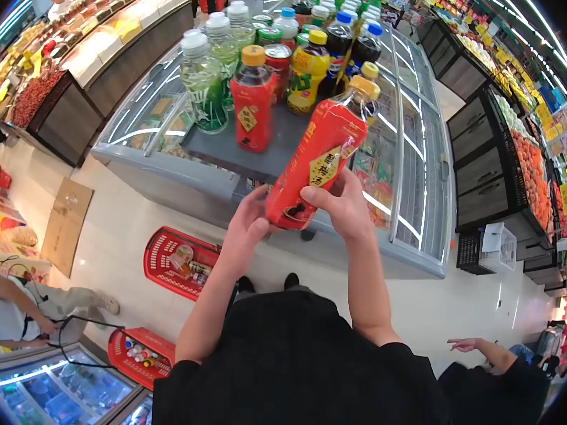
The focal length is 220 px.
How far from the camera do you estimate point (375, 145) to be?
1.53m

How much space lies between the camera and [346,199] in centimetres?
26.8

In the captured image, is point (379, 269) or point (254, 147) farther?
point (254, 147)

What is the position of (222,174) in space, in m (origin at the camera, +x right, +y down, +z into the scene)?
(-0.194, -0.123, 0.675)

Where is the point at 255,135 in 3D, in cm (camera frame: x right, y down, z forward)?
(-4.8, -13.6, 36.2)

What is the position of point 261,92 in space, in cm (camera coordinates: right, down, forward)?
(-3.0, -16.8, 27.1)

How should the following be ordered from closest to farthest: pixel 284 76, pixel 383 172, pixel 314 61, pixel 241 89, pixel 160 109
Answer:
1. pixel 241 89
2. pixel 314 61
3. pixel 284 76
4. pixel 160 109
5. pixel 383 172

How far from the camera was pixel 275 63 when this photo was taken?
34.3 centimetres

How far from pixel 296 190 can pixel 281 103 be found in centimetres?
28.3

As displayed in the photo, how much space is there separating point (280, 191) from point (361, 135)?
122 millimetres

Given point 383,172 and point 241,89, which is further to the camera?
point 383,172

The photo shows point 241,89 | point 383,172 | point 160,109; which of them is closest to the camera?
point 241,89

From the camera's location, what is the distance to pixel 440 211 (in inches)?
34.49

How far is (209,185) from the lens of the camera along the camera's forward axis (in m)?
0.71

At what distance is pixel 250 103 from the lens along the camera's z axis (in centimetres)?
28.7

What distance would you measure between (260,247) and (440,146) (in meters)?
1.31

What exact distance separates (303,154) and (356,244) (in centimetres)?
15.0

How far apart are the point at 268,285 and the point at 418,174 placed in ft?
3.91

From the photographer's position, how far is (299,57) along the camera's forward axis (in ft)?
1.03

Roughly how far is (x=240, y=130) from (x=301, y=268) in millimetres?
1180

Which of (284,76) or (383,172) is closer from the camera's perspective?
(284,76)

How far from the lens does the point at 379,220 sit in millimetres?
1218

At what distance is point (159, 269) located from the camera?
44.24 inches
